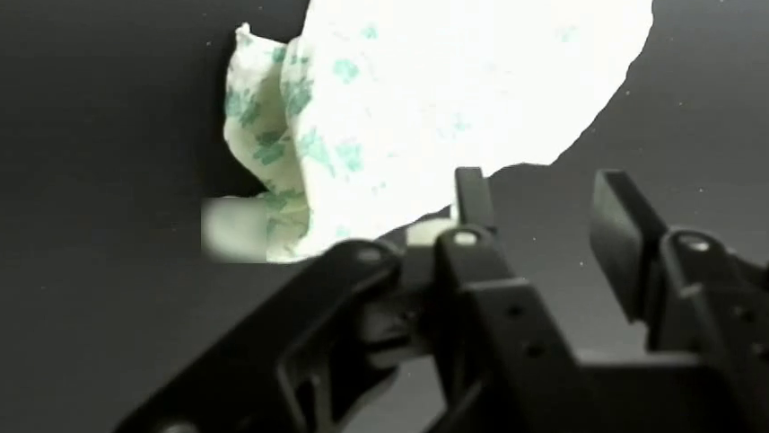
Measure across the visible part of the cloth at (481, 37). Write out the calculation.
Physical span ≈ 21.2 cm
Endpoints: (237, 37), (645, 37)
Span in the image = 645 - 237 = 408 px
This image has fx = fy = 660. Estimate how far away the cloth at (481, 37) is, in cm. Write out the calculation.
Distance = focal length * physical span / span in the image = 660 * 21.2 / 408 = 34.3 cm
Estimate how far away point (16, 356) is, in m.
0.337
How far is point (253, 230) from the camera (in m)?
0.340
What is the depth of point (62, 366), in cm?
34.5
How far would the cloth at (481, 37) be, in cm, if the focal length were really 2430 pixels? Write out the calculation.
Distance = focal length * physical span / span in the image = 2430 * 21.2 / 408 = 126.3 cm
